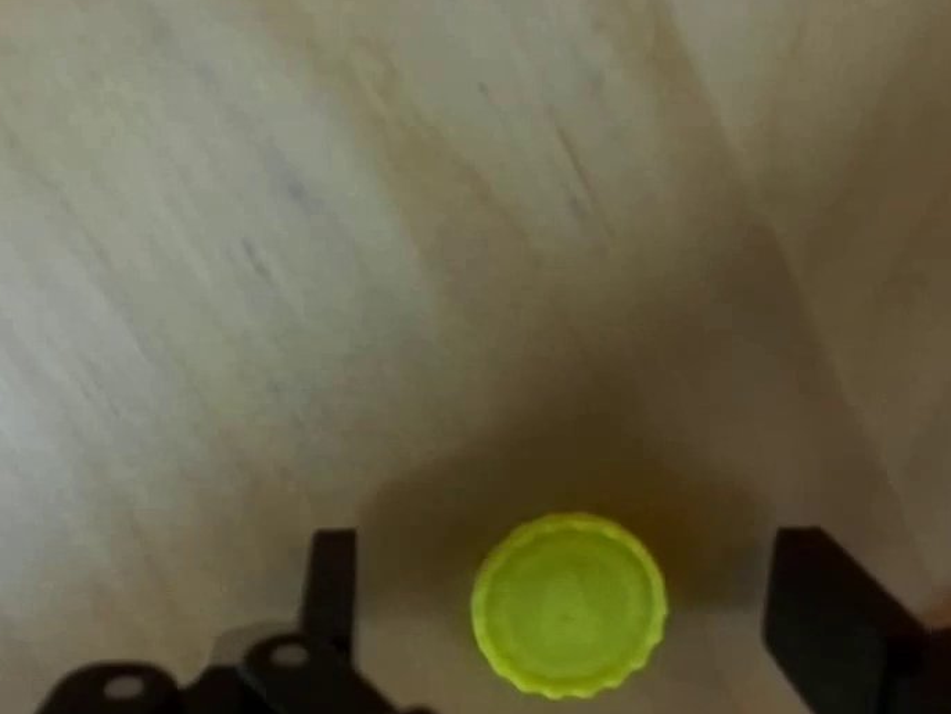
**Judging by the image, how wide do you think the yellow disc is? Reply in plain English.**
It measures about 3.1 cm.

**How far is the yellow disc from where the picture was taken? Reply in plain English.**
Looks like 16.3 cm.

